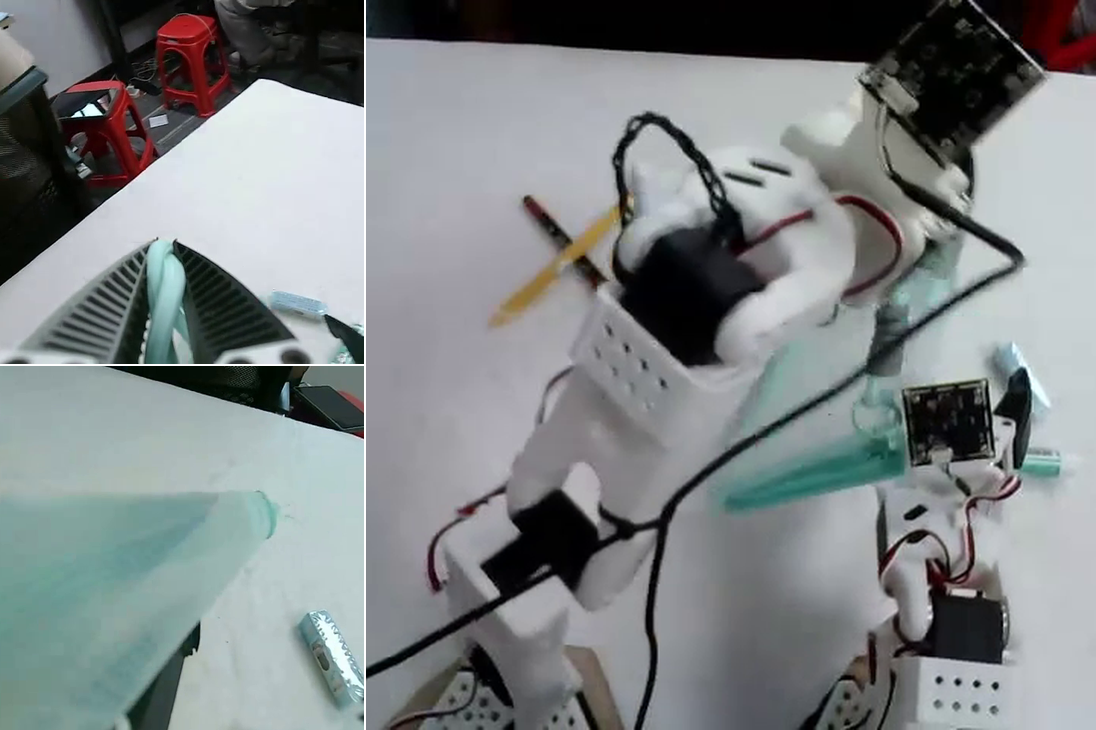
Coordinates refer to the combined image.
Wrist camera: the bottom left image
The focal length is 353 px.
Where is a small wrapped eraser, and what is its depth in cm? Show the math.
Location: (331, 655)
Edge pixels: (318, 664), (348, 649)
Size in pixels = sqrt((348 - 318)**2 + (664 - 649)**2) = 34 px
Physical size ~ 2.0 cm
Depth = focal length * physical size / size in pixels = 353 * 2.0 / 34 = 20.8 cm
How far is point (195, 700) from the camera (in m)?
0.194
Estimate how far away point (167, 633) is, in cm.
16.5
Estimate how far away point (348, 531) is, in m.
0.311
